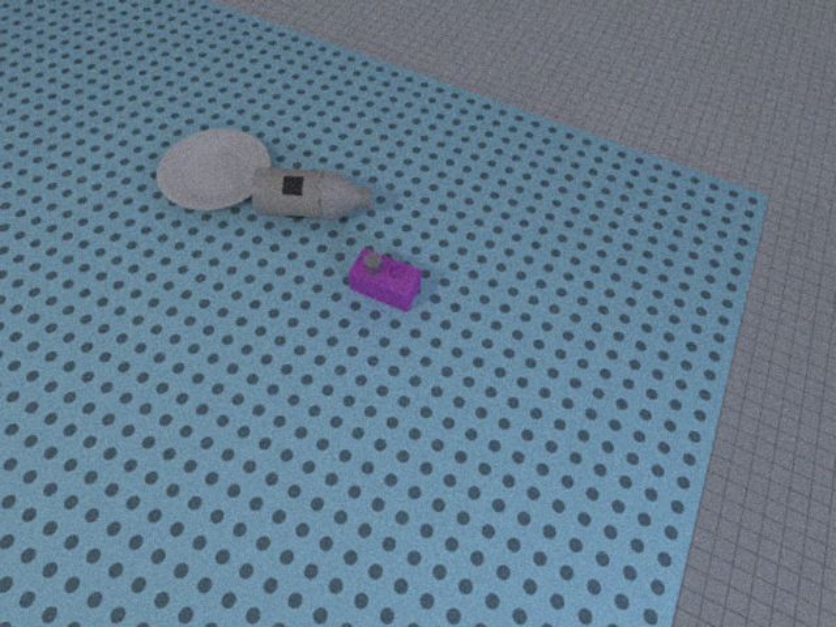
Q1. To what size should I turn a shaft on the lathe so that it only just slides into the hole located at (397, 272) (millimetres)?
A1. about 22 mm

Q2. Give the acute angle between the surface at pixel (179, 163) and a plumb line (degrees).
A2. about 69°

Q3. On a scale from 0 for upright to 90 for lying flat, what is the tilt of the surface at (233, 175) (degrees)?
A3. about 90°

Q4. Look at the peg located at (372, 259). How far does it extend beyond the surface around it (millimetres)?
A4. about 19 mm

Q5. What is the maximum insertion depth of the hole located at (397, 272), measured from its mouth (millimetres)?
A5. about 6 mm

